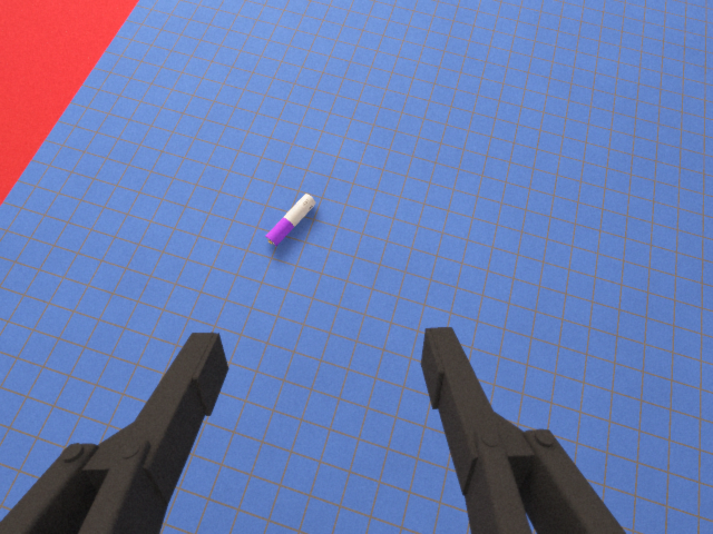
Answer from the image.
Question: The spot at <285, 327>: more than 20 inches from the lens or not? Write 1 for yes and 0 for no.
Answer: 0

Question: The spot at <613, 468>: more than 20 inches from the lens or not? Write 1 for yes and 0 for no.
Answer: 0

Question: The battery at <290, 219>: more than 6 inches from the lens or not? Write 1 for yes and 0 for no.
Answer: 1

